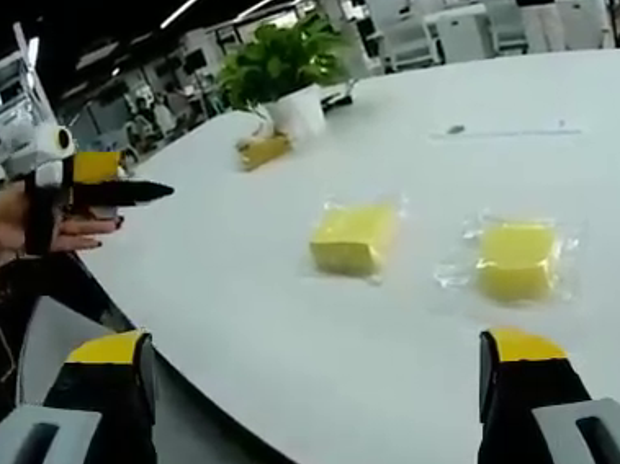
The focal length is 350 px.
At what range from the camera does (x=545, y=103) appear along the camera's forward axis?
54.3cm

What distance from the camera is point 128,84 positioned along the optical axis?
5161mm

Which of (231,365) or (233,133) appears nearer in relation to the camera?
(231,365)

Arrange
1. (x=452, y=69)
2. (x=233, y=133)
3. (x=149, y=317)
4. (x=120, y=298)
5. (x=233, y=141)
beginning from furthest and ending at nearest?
1. (x=233, y=133)
2. (x=233, y=141)
3. (x=452, y=69)
4. (x=120, y=298)
5. (x=149, y=317)

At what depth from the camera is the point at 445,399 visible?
235 mm

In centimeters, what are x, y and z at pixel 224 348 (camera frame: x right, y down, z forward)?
(-9.8, 13.8, 37.8)

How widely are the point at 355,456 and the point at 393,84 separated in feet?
3.626

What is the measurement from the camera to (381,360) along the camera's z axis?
0.293 metres

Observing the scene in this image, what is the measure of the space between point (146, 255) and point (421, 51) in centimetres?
326.2

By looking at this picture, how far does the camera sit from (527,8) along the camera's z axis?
186.5 cm

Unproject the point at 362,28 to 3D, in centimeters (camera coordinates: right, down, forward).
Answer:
(88.1, -338.0, 500.1)

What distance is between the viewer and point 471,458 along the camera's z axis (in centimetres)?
18.6

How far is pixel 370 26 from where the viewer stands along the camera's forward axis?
4946 mm

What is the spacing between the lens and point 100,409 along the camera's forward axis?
70 millimetres

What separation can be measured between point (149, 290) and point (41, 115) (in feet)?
6.670

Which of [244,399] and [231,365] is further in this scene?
[231,365]

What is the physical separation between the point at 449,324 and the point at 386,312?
66 mm

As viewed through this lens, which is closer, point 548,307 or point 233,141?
point 548,307

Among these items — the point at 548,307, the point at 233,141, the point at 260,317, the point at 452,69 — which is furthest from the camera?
the point at 233,141

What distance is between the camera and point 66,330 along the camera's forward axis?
30.1 centimetres

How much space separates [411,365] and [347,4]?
6.069m

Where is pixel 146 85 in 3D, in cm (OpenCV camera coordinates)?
(-293.1, -250.5, 522.2)

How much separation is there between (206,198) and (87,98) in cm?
593.7
